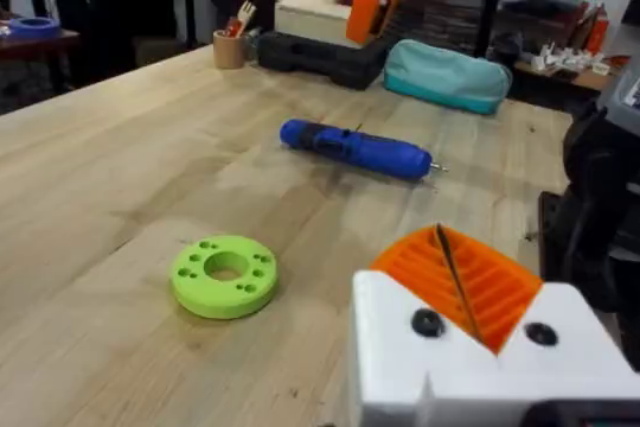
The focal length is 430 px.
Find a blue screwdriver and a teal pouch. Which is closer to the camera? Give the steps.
Blue screwdriver: at (359, 147), depth ≈ 55.4 cm
Teal pouch: at (446, 74), depth ≈ 80.5 cm
Depths: 55.4 < 80.5
Answer: blue screwdriver
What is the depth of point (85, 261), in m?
0.381
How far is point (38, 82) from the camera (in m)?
2.178
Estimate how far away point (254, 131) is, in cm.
63.3
